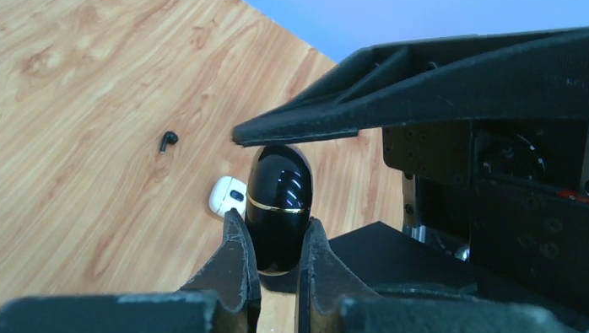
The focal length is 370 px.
- relative depth pixel (114, 131) wrt the glossy black charging case located at (278, 195) (cm): 32
- nearer the camera, pixel (585, 132) or pixel (83, 84): pixel (585, 132)
- further back: the small white case located at (227, 196) or pixel (224, 281): small white case located at (227, 196)
- pixel (128, 55) depth from viewpoint (cm): 50
